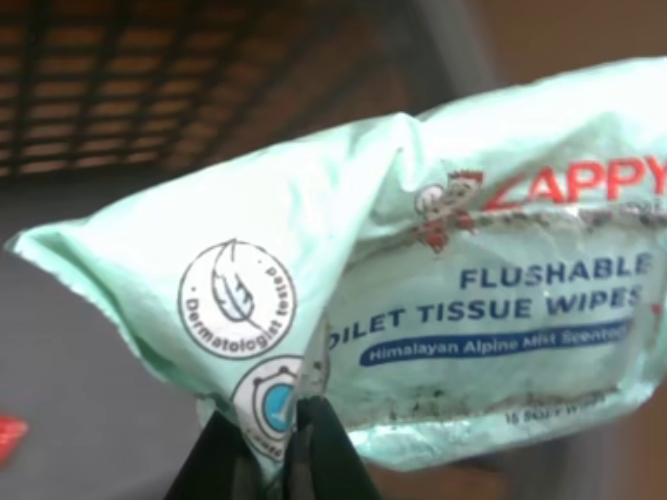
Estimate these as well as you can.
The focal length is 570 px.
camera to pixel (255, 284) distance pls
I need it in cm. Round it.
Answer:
8 cm.
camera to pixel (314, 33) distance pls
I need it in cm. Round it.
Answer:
31 cm.
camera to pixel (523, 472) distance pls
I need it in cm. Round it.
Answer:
25 cm.
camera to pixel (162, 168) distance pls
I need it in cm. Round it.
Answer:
42 cm.
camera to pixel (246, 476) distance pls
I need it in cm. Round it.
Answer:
7 cm.
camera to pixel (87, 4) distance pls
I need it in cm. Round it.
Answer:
24 cm.
